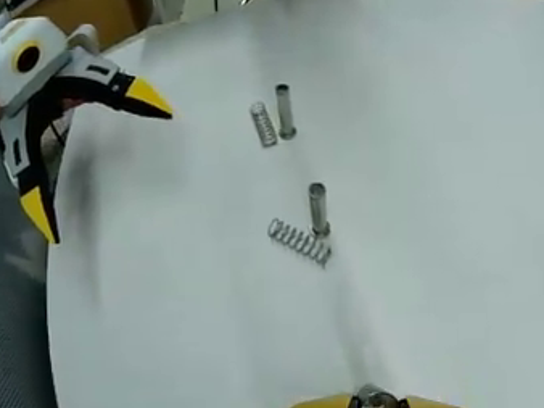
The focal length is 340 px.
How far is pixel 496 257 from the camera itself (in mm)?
231

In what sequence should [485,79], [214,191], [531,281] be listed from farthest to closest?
[485,79] → [214,191] → [531,281]

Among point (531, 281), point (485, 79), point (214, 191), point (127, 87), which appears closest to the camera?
point (531, 281)

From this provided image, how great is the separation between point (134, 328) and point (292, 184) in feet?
0.595

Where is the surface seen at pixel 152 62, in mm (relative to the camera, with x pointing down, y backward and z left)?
(-206, -451, 187)

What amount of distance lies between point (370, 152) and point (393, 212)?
6.6cm

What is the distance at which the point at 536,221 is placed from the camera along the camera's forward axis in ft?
0.787

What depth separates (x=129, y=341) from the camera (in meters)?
0.249

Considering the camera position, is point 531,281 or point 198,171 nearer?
point 531,281

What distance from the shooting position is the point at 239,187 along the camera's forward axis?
0.998ft

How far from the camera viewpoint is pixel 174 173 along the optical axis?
327 millimetres

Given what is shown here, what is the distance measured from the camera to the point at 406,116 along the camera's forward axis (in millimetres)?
321

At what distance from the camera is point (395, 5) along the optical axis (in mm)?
457

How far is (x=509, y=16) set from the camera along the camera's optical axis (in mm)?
439

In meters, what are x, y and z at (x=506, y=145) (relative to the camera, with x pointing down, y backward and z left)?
(-0.069, -0.288, -0.235)

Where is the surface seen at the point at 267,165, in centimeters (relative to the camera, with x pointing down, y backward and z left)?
(-3.5, -31.2, 0.4)

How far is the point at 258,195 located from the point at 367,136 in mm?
118

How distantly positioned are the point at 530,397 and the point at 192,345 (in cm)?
26.3

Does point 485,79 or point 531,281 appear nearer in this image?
point 531,281

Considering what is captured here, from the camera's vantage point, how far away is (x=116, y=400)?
0.225 metres

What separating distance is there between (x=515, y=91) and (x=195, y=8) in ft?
8.172

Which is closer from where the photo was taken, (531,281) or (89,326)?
(531,281)

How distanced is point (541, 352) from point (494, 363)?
1.78 inches
